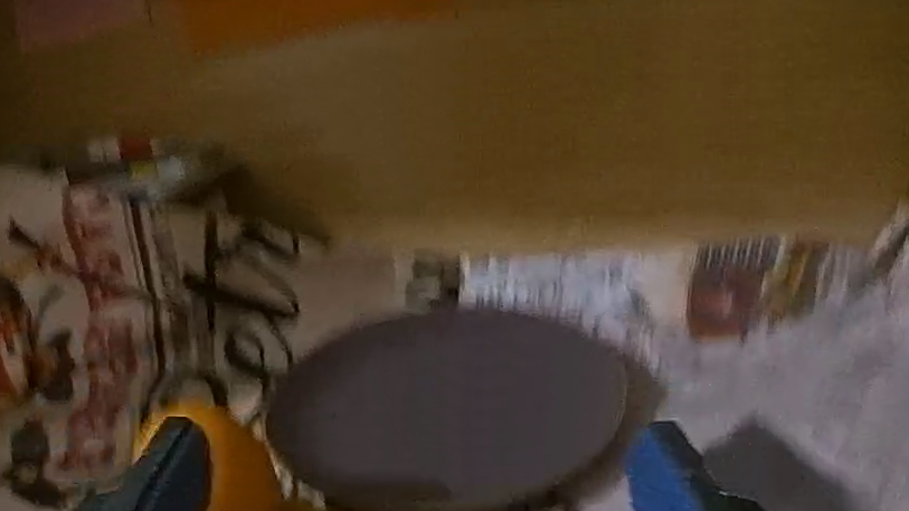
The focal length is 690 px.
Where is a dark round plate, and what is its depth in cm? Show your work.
Pixel: (445, 414)
Opposite edges: (267, 415), (622, 415)
Size in pixels = 622 − 267 = 355 px
Real size ≈ 18.6 cm
Distance = focal length × real size / size in pixels = 690 × 18.6 / 355 = 36.2 cm
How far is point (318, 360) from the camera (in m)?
0.418
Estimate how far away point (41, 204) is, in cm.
41.7
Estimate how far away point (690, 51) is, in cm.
40.6
